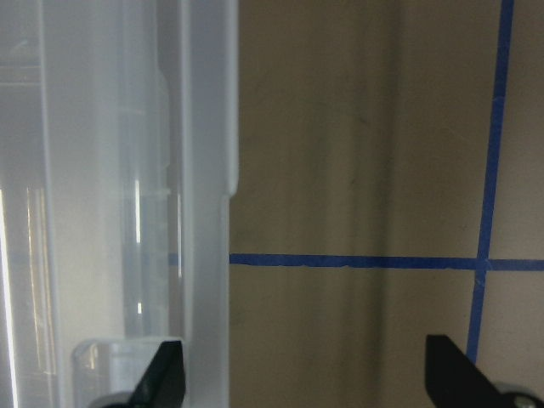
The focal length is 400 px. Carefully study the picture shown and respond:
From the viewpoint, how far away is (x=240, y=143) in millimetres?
309

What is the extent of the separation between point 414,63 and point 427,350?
238mm

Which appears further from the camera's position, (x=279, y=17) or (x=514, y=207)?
(x=514, y=207)

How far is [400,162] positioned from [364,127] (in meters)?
0.042

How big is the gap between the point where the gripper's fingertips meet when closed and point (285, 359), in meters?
0.192

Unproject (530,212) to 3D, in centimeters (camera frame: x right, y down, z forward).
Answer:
(21.4, 0.7, 32.8)

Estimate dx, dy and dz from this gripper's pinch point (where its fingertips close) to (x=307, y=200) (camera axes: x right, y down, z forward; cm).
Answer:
(1.5, -6.1, 15.8)

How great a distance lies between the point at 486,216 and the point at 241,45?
24.1cm

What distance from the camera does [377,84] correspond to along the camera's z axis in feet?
1.011

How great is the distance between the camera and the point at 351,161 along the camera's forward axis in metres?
0.316

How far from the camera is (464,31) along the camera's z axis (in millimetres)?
305

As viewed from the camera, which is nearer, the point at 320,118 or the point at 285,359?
the point at 320,118

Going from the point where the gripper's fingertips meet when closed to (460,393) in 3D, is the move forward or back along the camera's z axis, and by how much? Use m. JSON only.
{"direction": "back", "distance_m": 0.042}

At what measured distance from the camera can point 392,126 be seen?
31.3 cm

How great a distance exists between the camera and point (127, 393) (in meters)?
0.285

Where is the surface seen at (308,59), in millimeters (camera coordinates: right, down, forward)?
(26, -111, 303)

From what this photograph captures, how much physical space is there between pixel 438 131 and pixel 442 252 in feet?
0.329

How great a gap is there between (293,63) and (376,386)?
280mm

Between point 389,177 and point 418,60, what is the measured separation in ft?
0.303

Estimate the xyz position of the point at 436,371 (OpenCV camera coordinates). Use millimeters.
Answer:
(56, 57, 135)

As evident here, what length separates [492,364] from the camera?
0.346 metres

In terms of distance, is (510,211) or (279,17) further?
(510,211)

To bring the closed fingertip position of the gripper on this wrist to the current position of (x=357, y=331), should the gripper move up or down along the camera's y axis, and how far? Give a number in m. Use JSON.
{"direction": "down", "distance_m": 0.051}

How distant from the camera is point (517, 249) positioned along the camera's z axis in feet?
1.090

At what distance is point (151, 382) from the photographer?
0.378 feet
